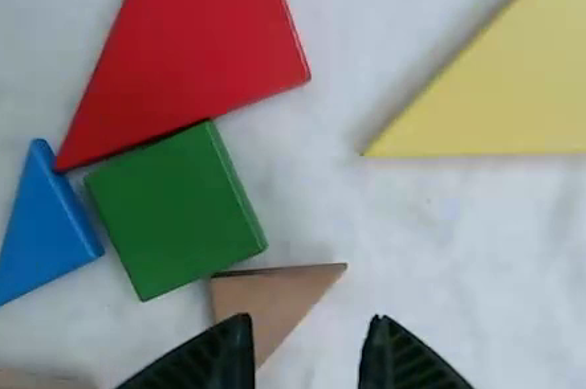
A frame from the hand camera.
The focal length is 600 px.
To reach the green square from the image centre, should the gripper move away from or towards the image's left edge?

towards

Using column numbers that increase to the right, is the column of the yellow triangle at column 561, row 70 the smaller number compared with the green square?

no

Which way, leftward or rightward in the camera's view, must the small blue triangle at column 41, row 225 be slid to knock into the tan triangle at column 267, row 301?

rightward

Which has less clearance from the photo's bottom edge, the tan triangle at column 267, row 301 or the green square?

the tan triangle

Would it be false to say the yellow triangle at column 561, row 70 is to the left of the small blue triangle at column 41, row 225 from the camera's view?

yes

